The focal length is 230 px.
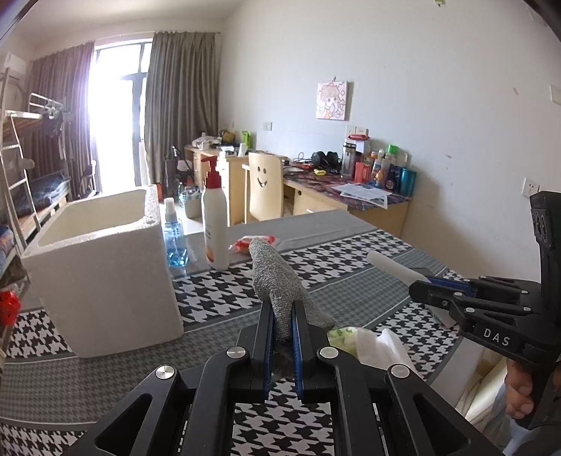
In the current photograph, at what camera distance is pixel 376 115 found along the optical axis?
118.9 centimetres

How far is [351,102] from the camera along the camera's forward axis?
131.3 cm

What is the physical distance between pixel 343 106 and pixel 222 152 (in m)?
1.018

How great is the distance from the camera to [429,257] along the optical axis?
49.1 cm

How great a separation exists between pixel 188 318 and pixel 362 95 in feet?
4.882

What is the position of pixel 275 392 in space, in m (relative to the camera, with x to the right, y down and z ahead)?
(-0.006, 0.169, 0.196)

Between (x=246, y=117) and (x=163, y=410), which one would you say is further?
(x=246, y=117)

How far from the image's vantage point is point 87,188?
215.6 cm

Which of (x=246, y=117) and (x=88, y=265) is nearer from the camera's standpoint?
(x=88, y=265)

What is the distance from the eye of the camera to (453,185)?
895 mm

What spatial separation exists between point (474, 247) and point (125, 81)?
169.56 inches

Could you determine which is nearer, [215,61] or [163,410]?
[163,410]

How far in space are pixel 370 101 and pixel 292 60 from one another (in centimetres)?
95.8

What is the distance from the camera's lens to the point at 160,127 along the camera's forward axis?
113.77 inches

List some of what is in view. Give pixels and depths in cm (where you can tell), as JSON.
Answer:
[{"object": "red packet", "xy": [243, 245]}, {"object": "blue spray bottle", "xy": [174, 237], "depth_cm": 37.1}, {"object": "white pump bottle", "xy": [215, 218], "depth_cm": 35.6}, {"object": "houndstooth table", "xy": [355, 264], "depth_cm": 44.2}, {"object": "grey knitted sock", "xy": [276, 275], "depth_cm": 11.9}, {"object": "white foam box", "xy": [103, 272], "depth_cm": 16.8}]

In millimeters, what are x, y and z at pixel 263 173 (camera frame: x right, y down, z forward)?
(-93, -293, 1229)

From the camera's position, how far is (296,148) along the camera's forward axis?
1871 millimetres

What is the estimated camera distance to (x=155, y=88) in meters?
2.607
